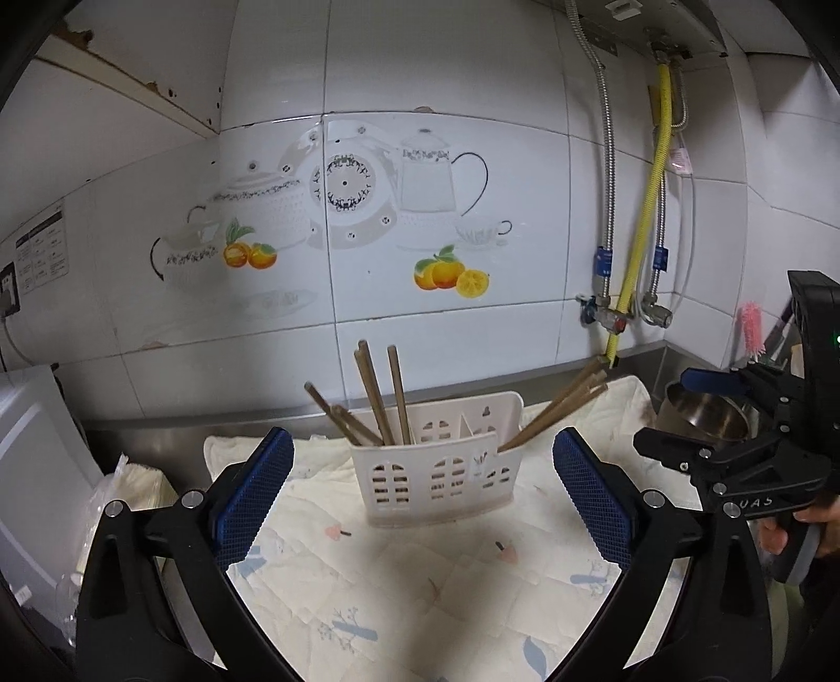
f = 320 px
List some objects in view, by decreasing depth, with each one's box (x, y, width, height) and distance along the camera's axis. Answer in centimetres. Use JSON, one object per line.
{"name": "braided metal hose", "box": [565, 0, 51, 305], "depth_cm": 39.3}
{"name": "white plastic utensil holder", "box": [351, 392, 172, 135], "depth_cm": 32.1}
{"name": "wooden chopstick", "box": [498, 383, 109, 69], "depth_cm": 27.2}
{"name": "wooden chopstick", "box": [354, 340, 41, 106], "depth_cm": 24.9}

